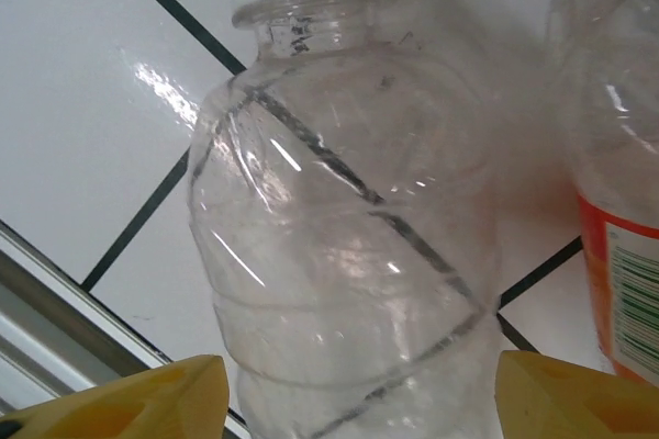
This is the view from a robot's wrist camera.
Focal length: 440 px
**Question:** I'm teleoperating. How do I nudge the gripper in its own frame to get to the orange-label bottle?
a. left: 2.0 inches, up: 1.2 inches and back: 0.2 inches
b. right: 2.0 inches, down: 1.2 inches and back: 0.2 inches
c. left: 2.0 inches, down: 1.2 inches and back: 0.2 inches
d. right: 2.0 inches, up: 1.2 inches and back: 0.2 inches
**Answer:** d

